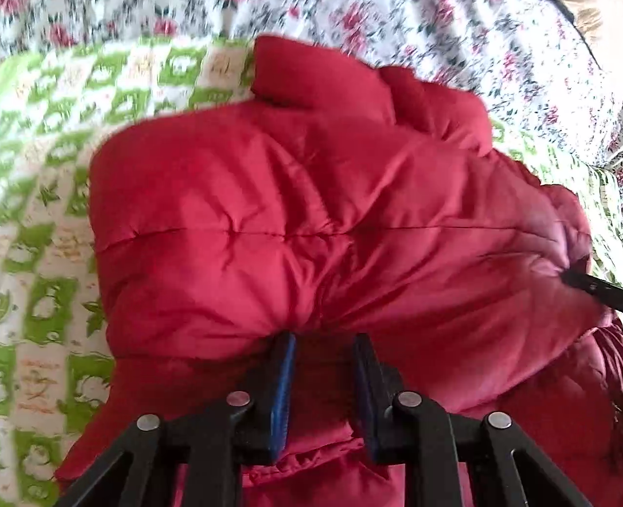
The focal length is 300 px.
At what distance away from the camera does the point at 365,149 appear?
0.474 feet

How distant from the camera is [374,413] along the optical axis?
0.074 meters

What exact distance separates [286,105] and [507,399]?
256mm

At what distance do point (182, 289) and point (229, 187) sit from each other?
0.044 meters

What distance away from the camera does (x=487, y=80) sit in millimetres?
307

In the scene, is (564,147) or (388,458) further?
(564,147)

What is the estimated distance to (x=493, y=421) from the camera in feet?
0.199

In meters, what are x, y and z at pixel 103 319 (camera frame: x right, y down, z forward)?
(-0.115, 0.035, 0.134)

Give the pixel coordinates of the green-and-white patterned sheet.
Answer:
[19, 287]

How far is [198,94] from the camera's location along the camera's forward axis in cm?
23.4

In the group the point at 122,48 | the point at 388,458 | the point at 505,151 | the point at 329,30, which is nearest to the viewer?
the point at 388,458

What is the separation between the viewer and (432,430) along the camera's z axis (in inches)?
2.41

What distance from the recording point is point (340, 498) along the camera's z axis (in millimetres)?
82

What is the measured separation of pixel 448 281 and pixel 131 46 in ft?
1.132

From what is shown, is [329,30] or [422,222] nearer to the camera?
[422,222]

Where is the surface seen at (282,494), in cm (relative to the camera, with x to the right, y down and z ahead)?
(-1.2, 8.7, 8.3)

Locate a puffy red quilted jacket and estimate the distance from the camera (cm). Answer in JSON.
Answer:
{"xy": [336, 219], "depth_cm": 13.0}

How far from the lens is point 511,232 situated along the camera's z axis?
0.163 m

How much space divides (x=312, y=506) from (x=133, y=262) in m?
0.111
